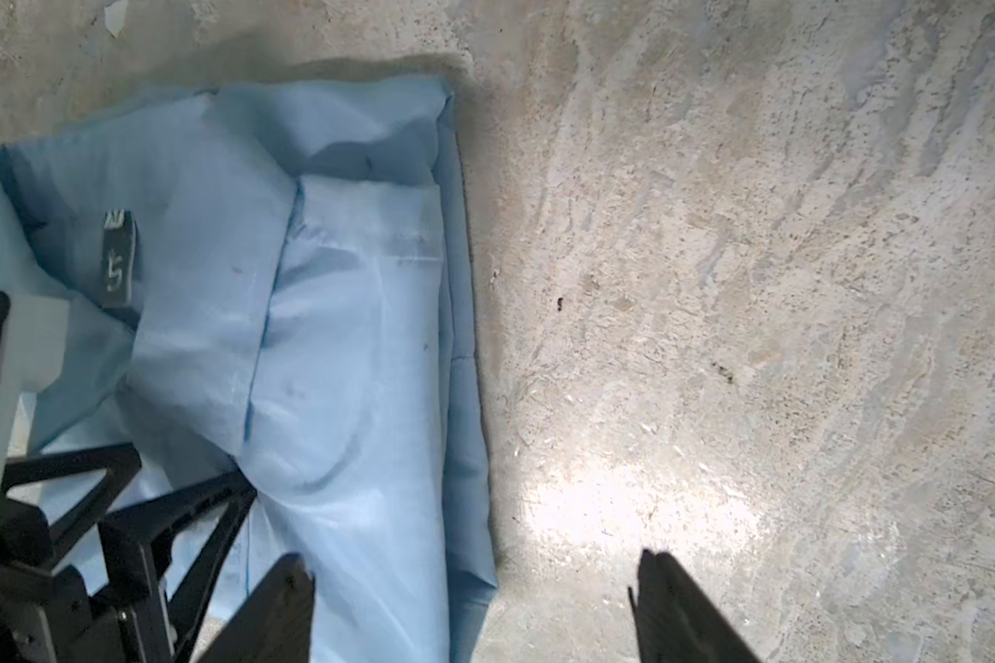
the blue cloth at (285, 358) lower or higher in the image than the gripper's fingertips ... Higher.
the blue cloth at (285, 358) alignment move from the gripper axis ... Left: 69 millimeters, down: 47 millimeters.
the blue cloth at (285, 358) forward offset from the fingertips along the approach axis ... 123 millimeters.
